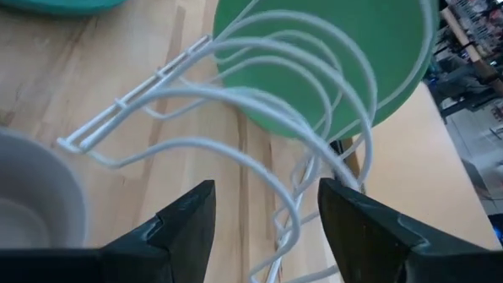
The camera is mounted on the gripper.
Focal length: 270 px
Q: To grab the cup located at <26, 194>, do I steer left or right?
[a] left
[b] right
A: a
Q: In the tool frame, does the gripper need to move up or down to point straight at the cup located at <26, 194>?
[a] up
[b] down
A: b
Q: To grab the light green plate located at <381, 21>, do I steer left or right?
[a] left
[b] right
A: b
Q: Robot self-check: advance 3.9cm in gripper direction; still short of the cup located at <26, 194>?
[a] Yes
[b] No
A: a
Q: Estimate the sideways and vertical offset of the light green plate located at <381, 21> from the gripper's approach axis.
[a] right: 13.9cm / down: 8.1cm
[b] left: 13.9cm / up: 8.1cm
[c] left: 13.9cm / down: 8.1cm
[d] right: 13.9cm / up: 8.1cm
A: d
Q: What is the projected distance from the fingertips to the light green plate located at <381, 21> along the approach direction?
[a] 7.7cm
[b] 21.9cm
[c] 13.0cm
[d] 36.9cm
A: b
